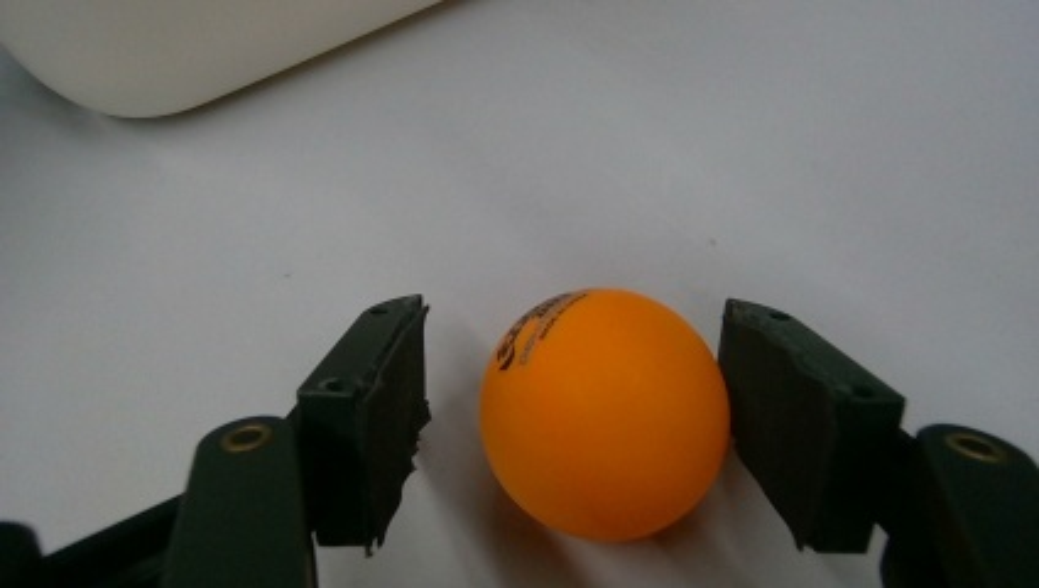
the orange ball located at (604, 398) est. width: 3.7 cm
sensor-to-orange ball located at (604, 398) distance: 7.3 cm
